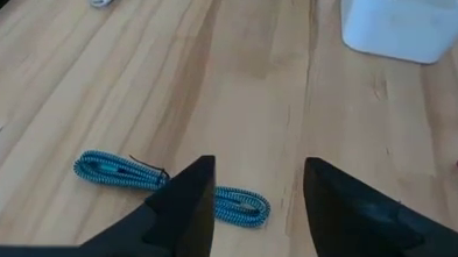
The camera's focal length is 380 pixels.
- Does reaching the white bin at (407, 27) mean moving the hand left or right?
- Right, I think.
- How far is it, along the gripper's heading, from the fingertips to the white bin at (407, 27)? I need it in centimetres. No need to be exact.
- 34 cm in the pointing direction.
